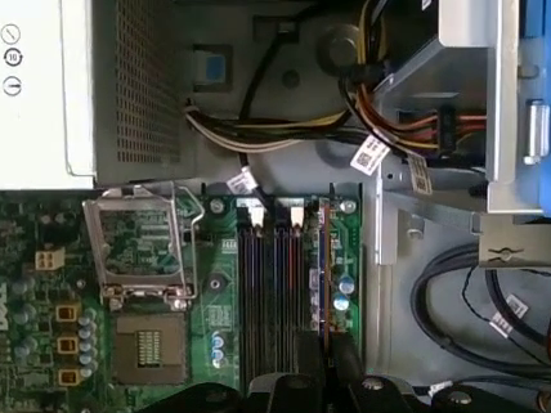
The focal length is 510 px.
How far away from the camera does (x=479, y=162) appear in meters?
0.26

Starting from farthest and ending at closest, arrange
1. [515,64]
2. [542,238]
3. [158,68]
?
[542,238]
[158,68]
[515,64]

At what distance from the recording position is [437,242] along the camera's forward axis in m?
0.29

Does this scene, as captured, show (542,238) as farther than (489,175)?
Yes

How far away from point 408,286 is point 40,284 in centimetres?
21.1

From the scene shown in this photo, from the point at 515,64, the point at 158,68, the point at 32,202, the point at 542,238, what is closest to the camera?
the point at 515,64

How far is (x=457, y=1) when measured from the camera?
0.430 ft

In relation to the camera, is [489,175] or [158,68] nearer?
[489,175]

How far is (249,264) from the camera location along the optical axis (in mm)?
278

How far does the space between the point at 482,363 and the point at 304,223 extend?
0.421 feet

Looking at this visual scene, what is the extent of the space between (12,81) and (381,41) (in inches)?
6.31

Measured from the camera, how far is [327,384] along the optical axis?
0.14 m

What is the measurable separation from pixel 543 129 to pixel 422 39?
1.79 inches

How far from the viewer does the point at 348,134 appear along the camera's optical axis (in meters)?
0.27

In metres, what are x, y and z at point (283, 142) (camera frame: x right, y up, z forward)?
(0.005, 0.036, 0.282)

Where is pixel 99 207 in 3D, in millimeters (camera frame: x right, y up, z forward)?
(-90, -1, 262)

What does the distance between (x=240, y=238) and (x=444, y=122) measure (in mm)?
122

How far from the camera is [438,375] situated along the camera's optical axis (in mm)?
299

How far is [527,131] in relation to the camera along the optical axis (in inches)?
5.19

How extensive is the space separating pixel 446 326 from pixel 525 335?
48 millimetres

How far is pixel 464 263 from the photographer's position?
28.2cm

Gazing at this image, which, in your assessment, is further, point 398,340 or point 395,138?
point 398,340

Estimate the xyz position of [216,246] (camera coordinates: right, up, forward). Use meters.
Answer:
(-0.032, -0.022, 0.284)
